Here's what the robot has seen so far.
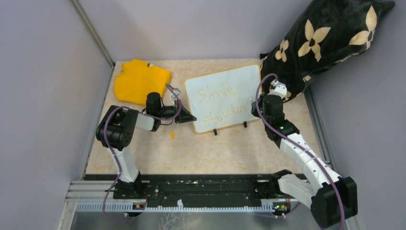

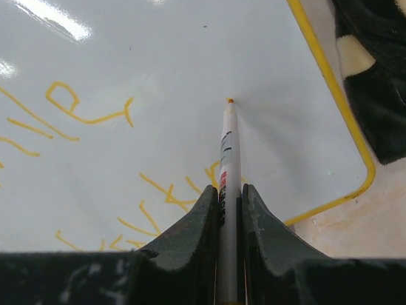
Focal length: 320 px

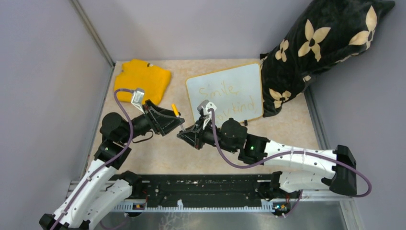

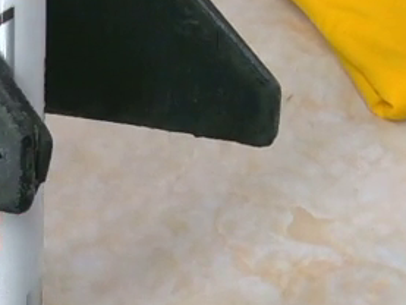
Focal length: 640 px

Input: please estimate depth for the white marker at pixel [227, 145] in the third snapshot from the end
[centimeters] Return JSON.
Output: {"result_cm": 16.8}
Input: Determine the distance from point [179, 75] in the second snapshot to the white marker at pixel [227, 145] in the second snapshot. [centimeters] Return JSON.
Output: {"result_cm": 6.1}
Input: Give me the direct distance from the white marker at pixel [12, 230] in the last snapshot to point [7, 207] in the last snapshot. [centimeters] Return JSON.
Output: {"result_cm": 1.2}
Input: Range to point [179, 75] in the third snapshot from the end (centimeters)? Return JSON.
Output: {"result_cm": 20.0}
